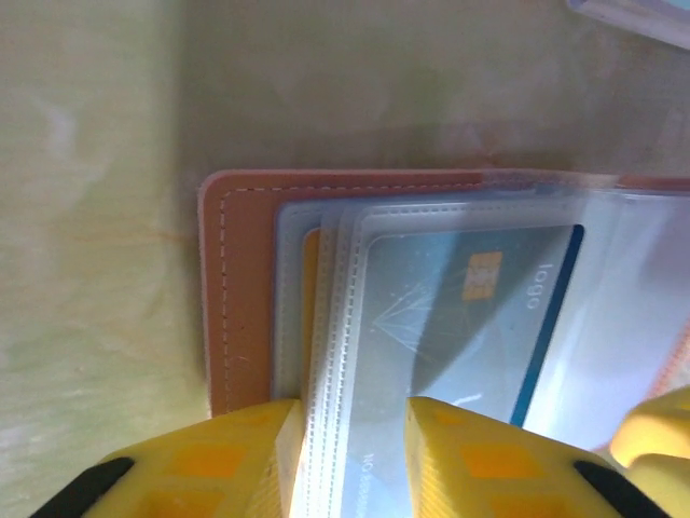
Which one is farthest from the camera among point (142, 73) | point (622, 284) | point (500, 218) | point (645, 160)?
point (645, 160)

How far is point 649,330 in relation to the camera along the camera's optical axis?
0.132 metres

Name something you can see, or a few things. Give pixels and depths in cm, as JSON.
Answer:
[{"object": "worktop", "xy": [96, 215], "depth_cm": 6.5}]

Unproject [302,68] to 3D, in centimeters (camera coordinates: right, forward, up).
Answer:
(-0.7, 7.3, 3.3)

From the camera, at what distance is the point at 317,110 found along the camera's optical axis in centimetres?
7.7

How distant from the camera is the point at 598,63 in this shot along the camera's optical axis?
0.372ft

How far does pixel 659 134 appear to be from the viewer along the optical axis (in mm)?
143

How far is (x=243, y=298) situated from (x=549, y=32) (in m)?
0.094

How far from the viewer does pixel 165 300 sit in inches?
2.96

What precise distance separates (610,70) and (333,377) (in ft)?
0.370

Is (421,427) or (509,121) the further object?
(509,121)

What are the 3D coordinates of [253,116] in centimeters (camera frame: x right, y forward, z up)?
(-1.5, 7.2, 2.4)

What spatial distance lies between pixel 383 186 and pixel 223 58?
36 millimetres

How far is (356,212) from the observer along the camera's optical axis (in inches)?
2.91

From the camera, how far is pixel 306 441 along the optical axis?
0.091 metres

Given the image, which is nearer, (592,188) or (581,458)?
(581,458)

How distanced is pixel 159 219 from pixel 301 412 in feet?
0.160

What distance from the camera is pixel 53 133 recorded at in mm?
58
